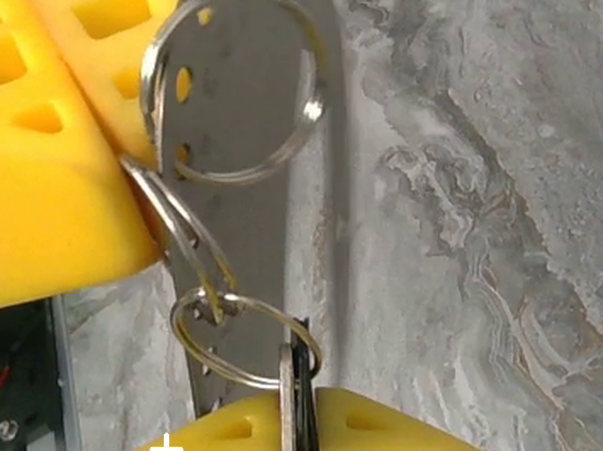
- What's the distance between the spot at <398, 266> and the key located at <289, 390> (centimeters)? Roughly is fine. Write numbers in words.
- thirty-four centimetres
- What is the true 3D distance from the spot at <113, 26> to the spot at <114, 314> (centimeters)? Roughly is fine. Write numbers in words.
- forty-two centimetres
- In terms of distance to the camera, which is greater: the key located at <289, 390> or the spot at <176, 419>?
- the spot at <176, 419>
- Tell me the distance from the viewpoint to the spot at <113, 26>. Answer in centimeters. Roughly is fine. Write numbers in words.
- nine centimetres
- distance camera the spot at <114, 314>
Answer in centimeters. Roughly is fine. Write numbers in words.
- forty-nine centimetres
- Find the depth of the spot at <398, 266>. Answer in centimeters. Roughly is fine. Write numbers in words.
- forty-two centimetres
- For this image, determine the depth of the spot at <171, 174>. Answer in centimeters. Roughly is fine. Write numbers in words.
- eight centimetres
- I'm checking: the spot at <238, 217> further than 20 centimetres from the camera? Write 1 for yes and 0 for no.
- 0
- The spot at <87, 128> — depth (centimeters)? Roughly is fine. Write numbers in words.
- seven centimetres
